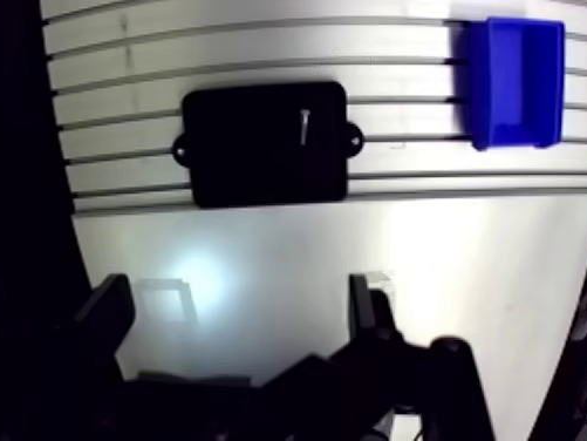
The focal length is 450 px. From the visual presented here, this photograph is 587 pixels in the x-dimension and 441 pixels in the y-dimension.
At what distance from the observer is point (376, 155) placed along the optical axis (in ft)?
1.866

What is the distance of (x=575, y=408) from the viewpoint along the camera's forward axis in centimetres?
203.1

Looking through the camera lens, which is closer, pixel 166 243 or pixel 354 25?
pixel 354 25

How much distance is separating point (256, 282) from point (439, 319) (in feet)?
0.948

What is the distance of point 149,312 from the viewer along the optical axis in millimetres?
656

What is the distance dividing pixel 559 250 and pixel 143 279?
0.634 meters

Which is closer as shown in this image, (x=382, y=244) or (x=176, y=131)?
(x=176, y=131)

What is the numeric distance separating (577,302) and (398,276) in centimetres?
33.6

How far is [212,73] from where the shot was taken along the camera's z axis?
528 mm

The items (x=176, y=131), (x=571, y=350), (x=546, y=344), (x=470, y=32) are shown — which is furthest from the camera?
(x=571, y=350)

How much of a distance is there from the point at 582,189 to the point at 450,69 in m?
0.282

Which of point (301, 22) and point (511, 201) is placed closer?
point (301, 22)

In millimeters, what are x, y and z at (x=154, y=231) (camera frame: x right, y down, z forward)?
(-194, 15, 605)

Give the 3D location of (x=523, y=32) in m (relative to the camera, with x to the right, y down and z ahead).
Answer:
(0.293, -0.247, 0.490)

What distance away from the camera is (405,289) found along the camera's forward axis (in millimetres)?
636

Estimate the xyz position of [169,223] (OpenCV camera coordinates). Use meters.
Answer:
(-0.170, 0.004, 0.599)

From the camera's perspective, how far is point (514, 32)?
49.1 cm

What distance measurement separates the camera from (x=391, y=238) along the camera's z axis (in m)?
0.606

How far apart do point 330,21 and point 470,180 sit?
280 millimetres

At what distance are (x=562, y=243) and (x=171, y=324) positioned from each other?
621 millimetres

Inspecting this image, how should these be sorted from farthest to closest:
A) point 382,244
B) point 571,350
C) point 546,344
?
point 571,350 > point 546,344 > point 382,244

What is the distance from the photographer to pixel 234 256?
2.035ft

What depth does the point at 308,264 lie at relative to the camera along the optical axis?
0.624 metres
